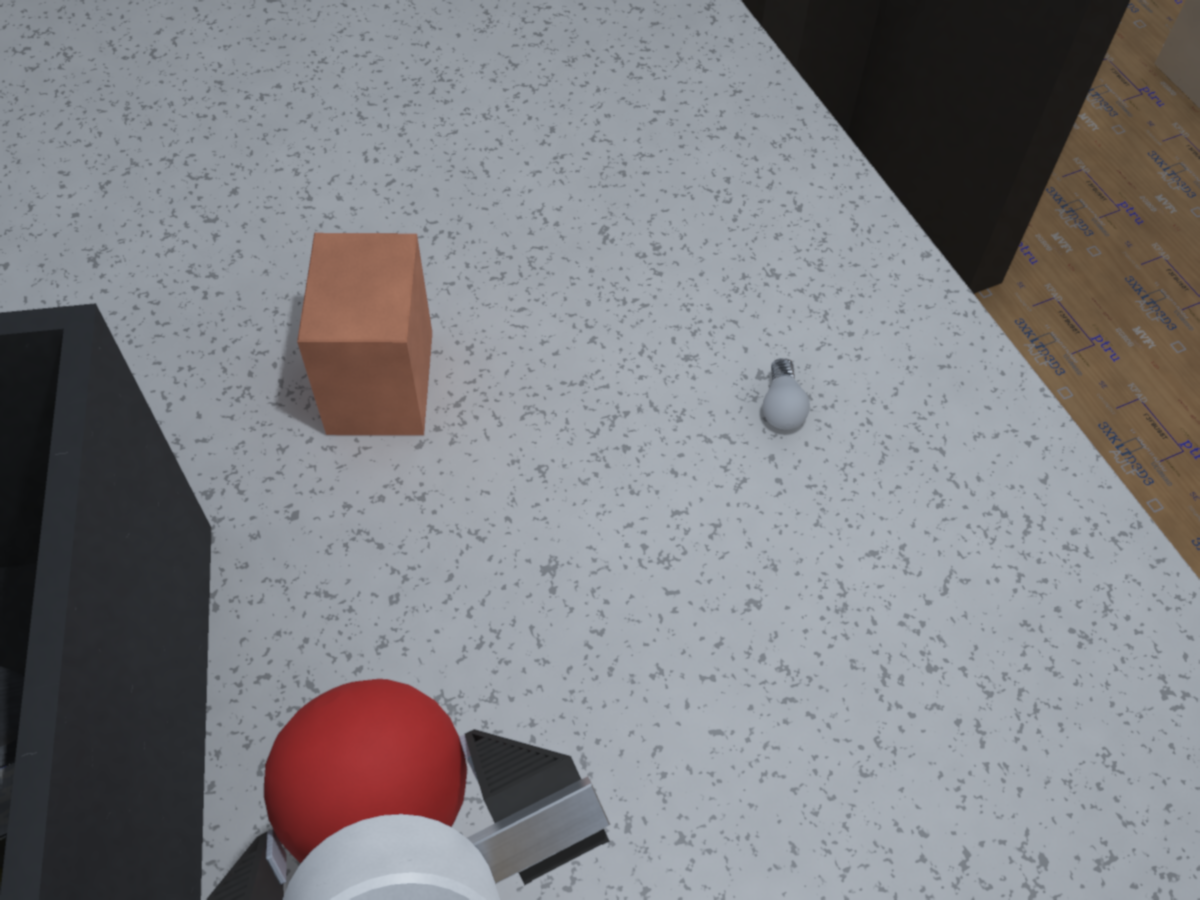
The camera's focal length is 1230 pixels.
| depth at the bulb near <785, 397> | 61.1 centimeters. |
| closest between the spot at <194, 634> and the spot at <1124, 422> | The spot at <194, 634>. |
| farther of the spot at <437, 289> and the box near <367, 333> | The spot at <437, 289>. |
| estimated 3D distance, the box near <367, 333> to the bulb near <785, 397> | 20.6 centimeters. |
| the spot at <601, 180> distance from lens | 72.0 centimeters. |
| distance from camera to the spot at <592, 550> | 58.9 centimeters. |
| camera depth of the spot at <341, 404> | 59.8 centimeters. |
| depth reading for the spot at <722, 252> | 69.2 centimeters. |
